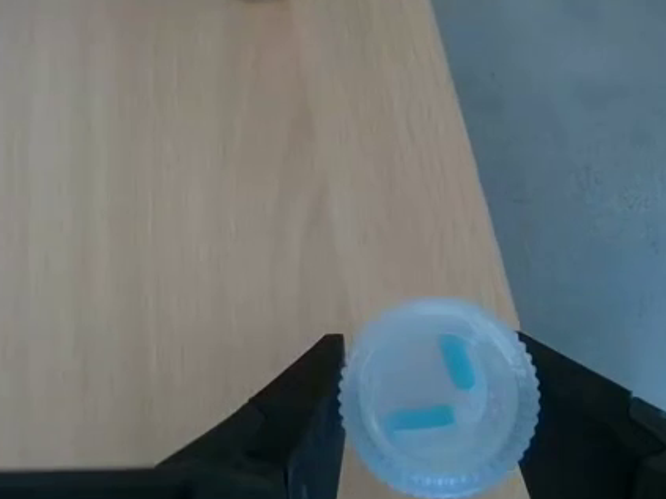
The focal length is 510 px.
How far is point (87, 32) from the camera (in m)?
0.16
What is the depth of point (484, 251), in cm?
15.4
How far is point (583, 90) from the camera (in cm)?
133.8
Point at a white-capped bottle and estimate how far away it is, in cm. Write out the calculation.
Location: (438, 394)
Opposite edges: (340, 399), (539, 399)
Span in pixels = 539 - 340 = 199 px
Physical span ≈ 3.2 cm
Distance from the camera = focal length * physical span / span in pixels = 510 * 3.2 / 199 = 8.2 cm
